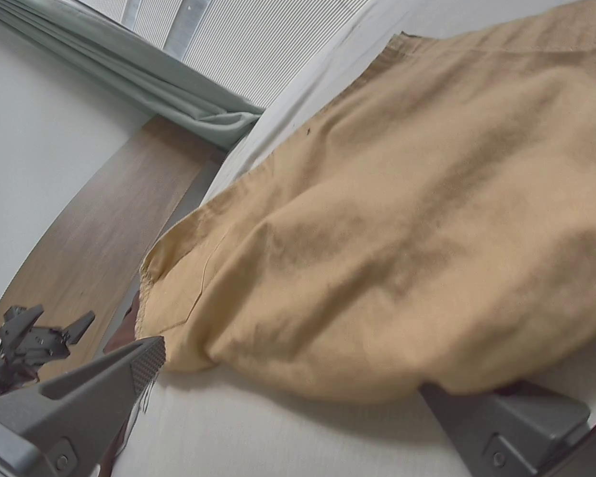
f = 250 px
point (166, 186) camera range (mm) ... 1026
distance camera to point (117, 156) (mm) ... 922
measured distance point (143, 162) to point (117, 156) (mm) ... 129
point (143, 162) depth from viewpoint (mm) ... 991
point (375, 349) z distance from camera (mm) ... 66
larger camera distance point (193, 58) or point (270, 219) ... point (193, 58)
